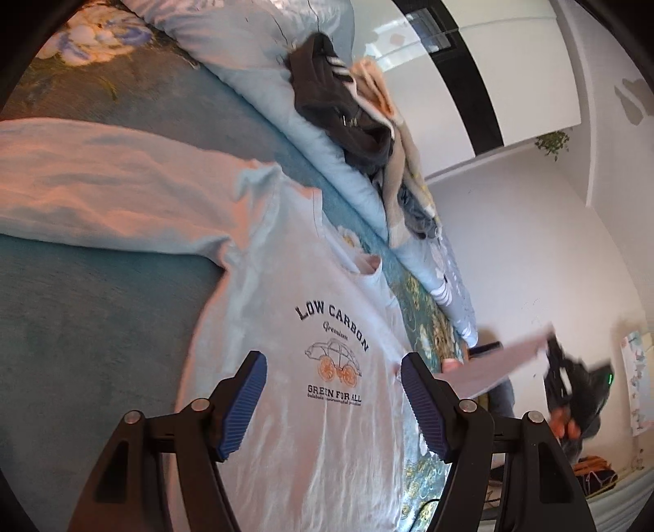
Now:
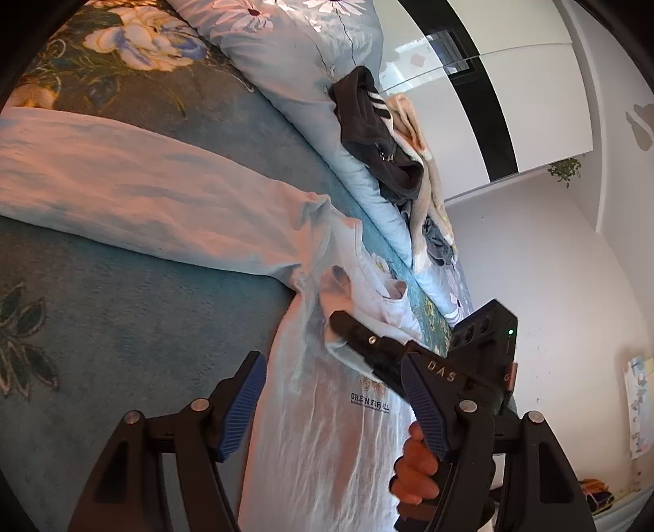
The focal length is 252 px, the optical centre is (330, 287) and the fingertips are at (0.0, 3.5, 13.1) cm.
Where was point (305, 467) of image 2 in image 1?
[248, 474]
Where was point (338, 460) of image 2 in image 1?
[293, 464]
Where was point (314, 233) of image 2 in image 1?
[257, 204]
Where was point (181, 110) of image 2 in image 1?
[112, 95]
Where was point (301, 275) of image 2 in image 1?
[231, 250]
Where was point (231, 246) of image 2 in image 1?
[146, 225]
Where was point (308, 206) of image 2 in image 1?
[249, 175]
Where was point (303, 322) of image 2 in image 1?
[234, 305]
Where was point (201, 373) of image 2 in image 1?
[110, 367]
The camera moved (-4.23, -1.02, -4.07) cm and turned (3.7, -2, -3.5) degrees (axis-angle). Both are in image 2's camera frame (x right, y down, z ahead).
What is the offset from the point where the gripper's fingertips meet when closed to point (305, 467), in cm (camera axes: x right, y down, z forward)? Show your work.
In image 1: (248, 474)
Lens distortion: too large to triangulate
Depth ≈ 17.0 cm
Right of the camera ≈ -2.1 cm
Down from the camera ≈ 14.9 cm
From the fingertips = (right, down, depth) - fingertips = (-2.1, 14.9, 17.0) - (0.0, 3.5, 13.1) = (-2.1, 11.4, 3.9) cm
Between the fingers? no
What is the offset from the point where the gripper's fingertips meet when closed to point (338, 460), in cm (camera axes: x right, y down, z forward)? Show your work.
In image 1: (293, 464)
Lens distortion: too large to triangulate
Depth ≈ 20.1 cm
Right of the camera ≈ 0.7 cm
Down from the camera ≈ 16.6 cm
From the fingertips = (right, down, depth) - fingertips = (0.7, 16.6, 20.1) - (0.0, 3.5, 13.1) = (0.7, 13.1, 7.0) cm
Between the fingers? no
